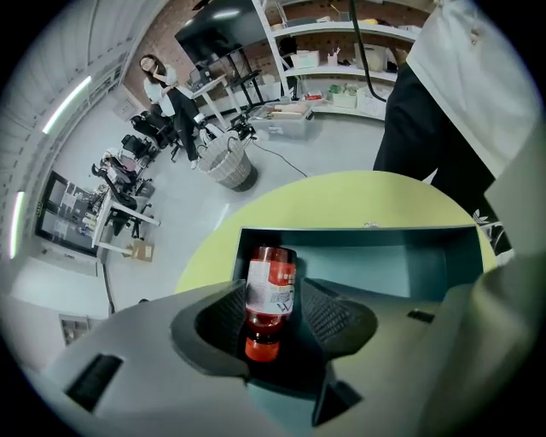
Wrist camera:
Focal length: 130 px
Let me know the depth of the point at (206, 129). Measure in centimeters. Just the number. 124.0
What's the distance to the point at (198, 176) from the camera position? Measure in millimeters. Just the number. 1523
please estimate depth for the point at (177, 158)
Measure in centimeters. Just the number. 203.5
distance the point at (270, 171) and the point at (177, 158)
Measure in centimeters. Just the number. 215.6
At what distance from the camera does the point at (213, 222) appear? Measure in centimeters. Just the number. 114.6
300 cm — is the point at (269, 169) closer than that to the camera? yes
